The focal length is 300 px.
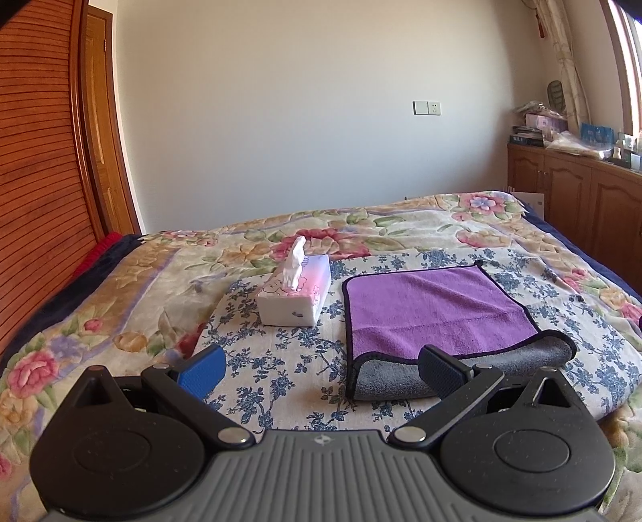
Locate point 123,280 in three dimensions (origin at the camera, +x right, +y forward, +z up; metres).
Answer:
(-0.502, 0.627, -0.007)

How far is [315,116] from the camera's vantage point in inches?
58.86

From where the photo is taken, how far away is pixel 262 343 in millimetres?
417

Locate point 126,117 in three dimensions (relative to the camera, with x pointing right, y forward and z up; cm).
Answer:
(-126.3, 139.3, 102.7)

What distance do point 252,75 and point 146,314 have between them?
1467 millimetres

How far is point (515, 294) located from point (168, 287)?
28.68 inches

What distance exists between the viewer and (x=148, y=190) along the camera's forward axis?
5.366ft

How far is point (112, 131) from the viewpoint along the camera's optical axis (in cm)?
133.4

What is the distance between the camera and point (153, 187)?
163.0 cm

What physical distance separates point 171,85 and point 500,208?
183.4 cm

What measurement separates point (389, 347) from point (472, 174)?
169.6cm

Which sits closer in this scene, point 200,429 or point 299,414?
point 200,429

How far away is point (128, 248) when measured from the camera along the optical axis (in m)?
0.784

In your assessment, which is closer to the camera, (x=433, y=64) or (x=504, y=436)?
(x=504, y=436)

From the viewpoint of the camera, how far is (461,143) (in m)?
1.555

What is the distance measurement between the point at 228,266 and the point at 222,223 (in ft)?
3.704

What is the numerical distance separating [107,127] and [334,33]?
144.9 centimetres

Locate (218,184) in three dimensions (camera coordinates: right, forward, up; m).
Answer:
(-0.629, 1.651, 0.557)

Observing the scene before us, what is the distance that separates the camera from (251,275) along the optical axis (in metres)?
0.653

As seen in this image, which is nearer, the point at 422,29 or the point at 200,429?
the point at 200,429

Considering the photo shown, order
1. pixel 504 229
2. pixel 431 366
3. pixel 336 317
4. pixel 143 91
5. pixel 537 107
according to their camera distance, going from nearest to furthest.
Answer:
pixel 431 366
pixel 336 317
pixel 504 229
pixel 537 107
pixel 143 91

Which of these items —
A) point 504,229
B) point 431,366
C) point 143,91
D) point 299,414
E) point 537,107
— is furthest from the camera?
point 143,91

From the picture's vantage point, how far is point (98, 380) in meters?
0.075
